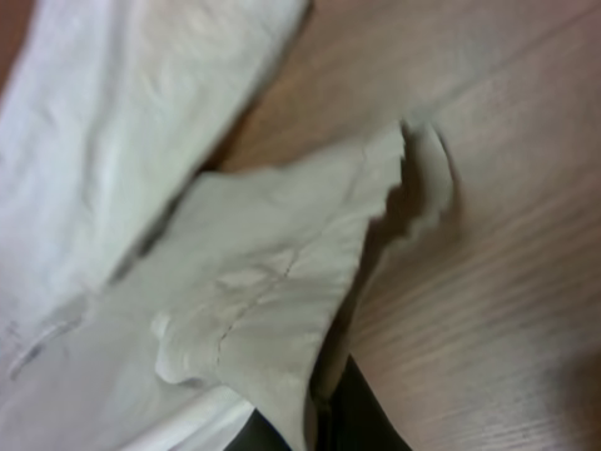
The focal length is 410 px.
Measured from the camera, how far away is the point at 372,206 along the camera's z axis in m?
0.284

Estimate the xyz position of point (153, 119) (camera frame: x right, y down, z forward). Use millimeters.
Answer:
(-134, -97, 376)

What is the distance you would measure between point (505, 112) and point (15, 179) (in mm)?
493

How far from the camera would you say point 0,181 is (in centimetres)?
47.2

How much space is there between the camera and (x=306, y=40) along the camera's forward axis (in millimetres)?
308

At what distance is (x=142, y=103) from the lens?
14.95 inches

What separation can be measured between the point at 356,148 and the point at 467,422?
0.703 feet

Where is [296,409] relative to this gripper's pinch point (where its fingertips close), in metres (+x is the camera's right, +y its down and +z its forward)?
(-0.005, -0.004, -0.028)

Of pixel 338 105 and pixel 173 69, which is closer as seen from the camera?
pixel 338 105

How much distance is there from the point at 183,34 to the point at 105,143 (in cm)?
13.1

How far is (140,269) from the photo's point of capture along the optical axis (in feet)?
1.282

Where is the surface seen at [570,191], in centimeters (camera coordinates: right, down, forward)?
(16.9, -2.1, 24.5)

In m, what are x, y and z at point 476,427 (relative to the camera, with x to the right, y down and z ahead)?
(0.126, 0.145, 0.283)

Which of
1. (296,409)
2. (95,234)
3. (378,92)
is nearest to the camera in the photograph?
(296,409)

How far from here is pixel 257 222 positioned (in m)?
0.328

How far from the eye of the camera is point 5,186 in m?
0.469

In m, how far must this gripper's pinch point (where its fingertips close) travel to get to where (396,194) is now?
0.209

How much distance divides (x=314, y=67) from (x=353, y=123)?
5.4 cm

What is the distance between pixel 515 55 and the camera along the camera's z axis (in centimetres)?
25.0

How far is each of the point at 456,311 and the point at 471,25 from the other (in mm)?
192

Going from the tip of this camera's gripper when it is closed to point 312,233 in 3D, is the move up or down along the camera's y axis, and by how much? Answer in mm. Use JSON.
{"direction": "up", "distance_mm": 28}

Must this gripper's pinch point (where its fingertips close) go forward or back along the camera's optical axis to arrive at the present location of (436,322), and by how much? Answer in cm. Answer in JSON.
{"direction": "forward", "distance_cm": 19.3}

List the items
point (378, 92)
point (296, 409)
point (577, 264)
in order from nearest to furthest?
point (296, 409), point (577, 264), point (378, 92)

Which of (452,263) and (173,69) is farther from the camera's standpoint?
(173,69)

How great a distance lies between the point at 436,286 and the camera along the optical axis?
285 millimetres

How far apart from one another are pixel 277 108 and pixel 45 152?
27.4 cm
